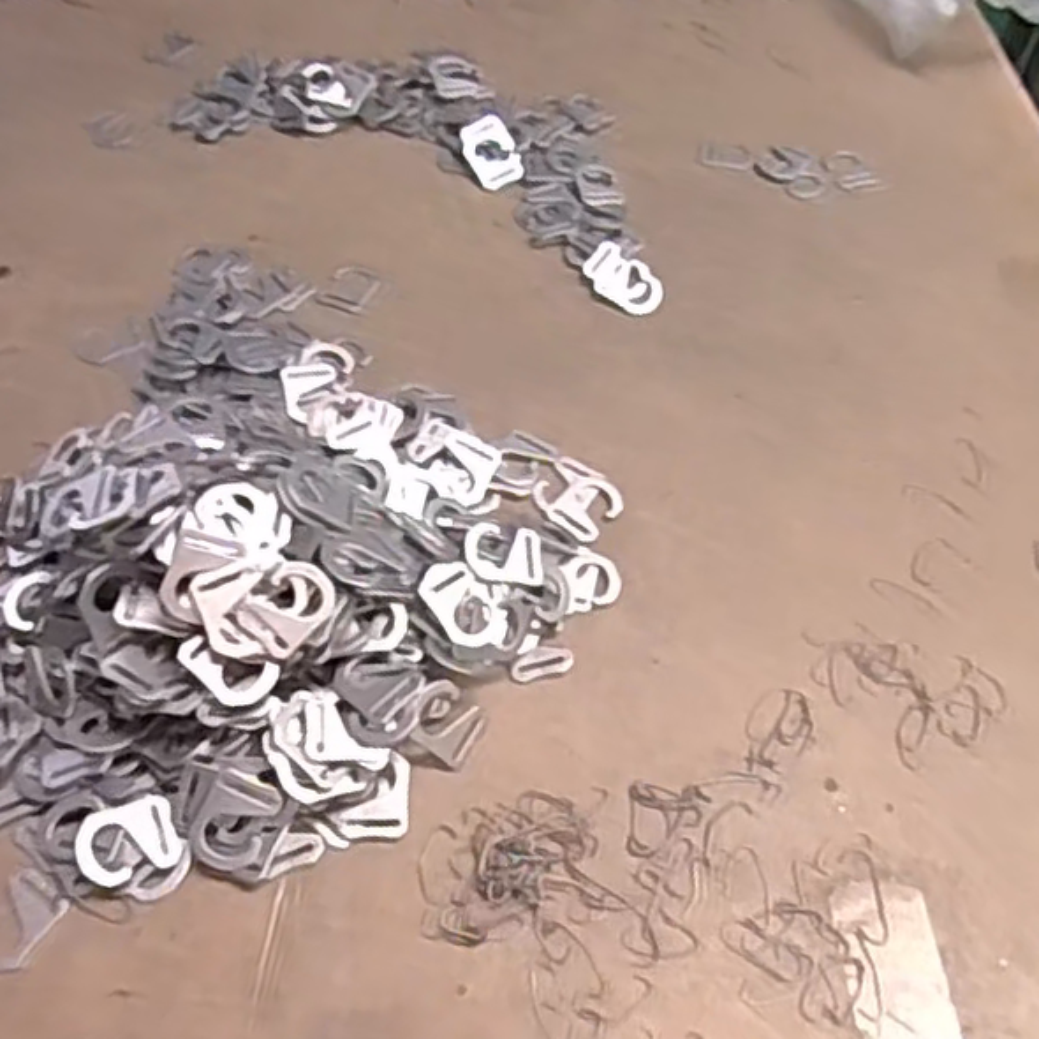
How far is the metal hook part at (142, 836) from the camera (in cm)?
50.8
